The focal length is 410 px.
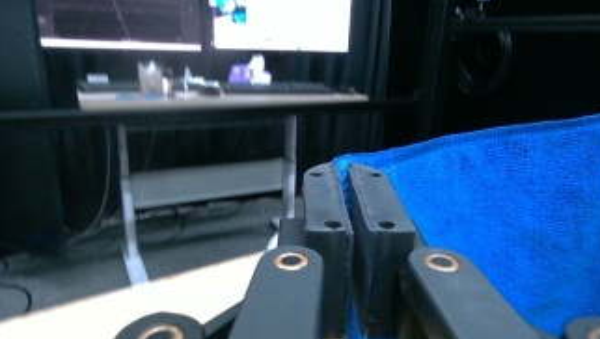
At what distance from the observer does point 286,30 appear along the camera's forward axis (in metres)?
1.74

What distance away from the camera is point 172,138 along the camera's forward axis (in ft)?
6.70

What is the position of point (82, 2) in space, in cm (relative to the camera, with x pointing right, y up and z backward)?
(-73.1, 56.2, -136.5)

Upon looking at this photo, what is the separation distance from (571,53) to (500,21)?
0.23m

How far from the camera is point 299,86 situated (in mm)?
1588

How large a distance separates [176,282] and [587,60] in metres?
1.28

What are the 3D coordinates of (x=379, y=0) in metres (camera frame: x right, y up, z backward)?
(0.471, 1.002, -2.411)

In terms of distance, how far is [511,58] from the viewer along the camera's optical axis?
4.552 feet

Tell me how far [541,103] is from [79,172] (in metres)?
1.88

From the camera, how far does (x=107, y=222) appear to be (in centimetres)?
196.4

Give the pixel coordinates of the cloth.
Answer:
(539, 211)

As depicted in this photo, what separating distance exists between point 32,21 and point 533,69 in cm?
158.7

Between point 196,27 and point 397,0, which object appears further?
point 196,27

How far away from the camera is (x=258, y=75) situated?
5.313 feet

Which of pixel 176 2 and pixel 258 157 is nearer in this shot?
pixel 176 2

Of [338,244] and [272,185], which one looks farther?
[272,185]

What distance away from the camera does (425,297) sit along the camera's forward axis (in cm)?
6.4

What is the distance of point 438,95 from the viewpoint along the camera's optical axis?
5.040 feet
